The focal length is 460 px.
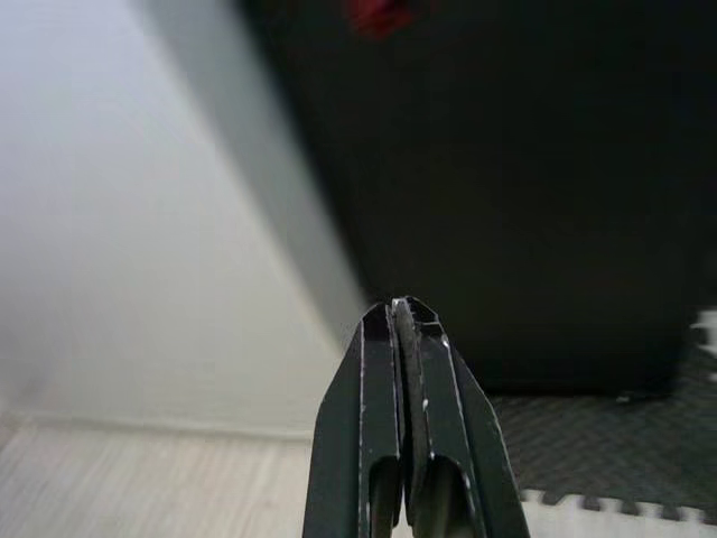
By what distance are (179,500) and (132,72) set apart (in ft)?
3.067

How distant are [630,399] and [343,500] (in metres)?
0.957

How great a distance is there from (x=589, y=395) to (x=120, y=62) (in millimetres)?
909

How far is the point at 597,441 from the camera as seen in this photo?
2.698ft

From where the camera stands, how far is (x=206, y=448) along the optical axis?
1054 millimetres

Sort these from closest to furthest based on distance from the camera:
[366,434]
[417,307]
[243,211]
1. [366,434]
2. [417,307]
3. [243,211]

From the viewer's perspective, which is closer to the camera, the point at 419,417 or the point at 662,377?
the point at 419,417

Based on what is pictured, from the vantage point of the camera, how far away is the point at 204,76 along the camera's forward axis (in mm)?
401

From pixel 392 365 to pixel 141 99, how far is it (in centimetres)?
41.8

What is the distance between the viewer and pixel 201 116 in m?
0.403

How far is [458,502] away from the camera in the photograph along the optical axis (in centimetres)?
6.4

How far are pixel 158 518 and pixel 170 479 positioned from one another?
0.276 feet

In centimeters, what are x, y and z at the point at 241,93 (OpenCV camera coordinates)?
(-12.2, -16.9, 44.7)

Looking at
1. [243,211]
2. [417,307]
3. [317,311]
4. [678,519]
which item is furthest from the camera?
[678,519]

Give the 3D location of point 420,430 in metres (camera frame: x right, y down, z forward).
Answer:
(0.009, 0.026, 0.070)

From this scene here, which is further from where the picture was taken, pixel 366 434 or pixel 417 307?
pixel 417 307

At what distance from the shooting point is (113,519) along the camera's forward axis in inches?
39.53

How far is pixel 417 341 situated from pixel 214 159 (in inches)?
15.92

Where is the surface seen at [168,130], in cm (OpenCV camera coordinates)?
(-18.4, -12.6, 42.5)

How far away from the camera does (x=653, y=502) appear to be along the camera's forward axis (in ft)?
2.445

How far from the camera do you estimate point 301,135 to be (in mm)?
539

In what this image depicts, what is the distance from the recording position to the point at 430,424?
6.9 cm

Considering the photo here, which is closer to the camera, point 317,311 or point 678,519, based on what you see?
point 317,311
